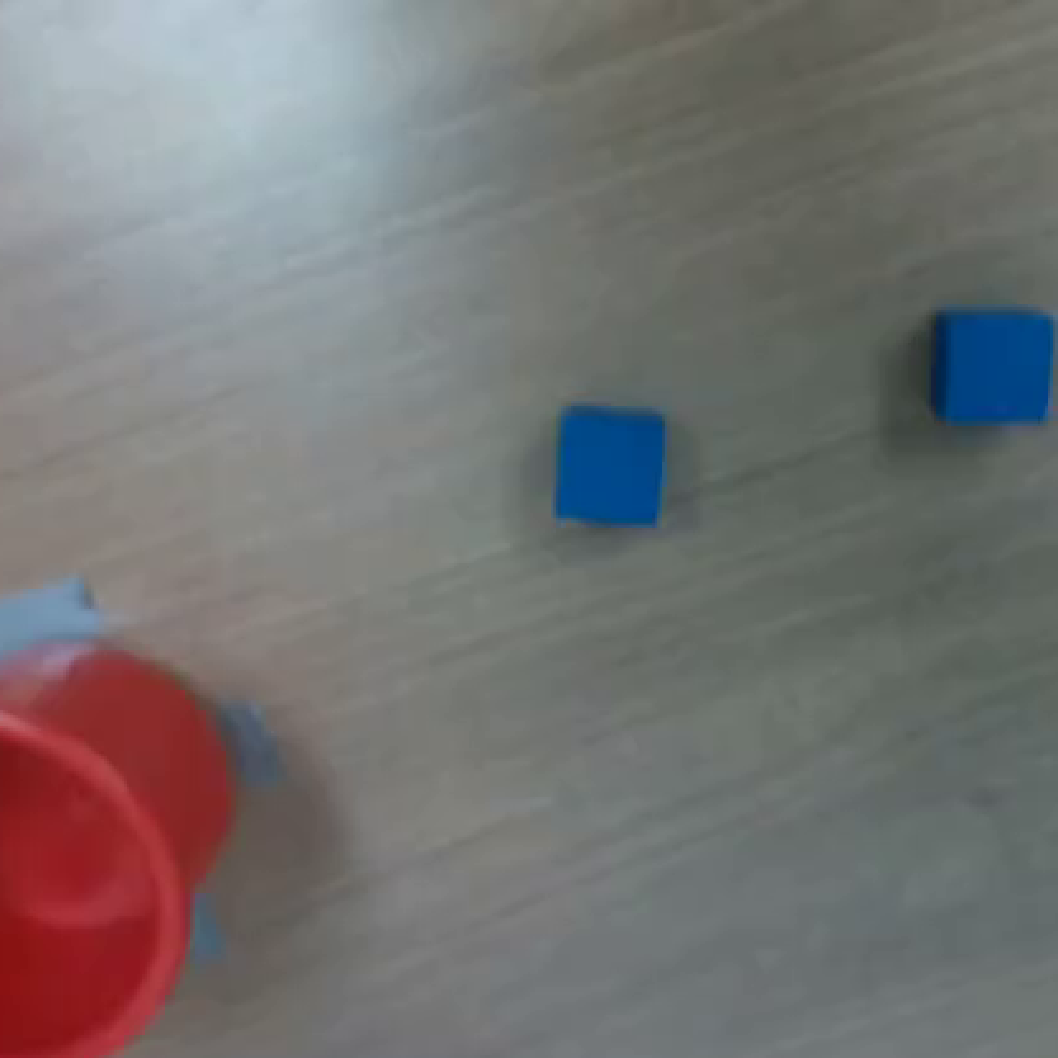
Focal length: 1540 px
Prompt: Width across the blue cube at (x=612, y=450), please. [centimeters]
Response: 2.5

